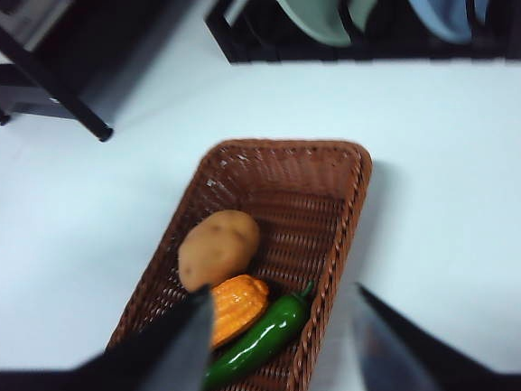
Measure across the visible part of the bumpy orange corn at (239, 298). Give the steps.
Actual size ~ 5.0 cm
Endpoints: (239, 334), (240, 275)
Size in the image = sqrt((240 - 239)**2 + (334 - 275)**2) = 59 px
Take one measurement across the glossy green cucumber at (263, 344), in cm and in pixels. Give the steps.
Actual size ~ 3.0 cm
Endpoints: (249, 328), (274, 355)
Size in the image = sqrt((274 - 249)**2 + (355 - 328)**2) = 37 px
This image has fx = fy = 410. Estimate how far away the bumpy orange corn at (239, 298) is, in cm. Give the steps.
Distance = focal length * actual size / size in the image = 410 * 5.0 / 59 = 34.7 cm
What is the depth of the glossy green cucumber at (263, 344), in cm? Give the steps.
Distance = focal length * actual size / size in the image = 410 * 3.0 / 37 = 33.2 cm
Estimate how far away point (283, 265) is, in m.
0.400
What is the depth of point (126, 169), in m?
0.601
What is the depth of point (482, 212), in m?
0.369
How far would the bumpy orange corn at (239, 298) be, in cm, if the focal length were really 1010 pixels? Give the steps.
Distance = focal length * actual size / size in the image = 1010 * 5.0 / 59 = 85.6 cm
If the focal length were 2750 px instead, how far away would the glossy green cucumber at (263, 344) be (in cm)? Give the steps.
Distance = focal length * actual size / size in the image = 2750 * 3.0 / 37 = 223.0 cm
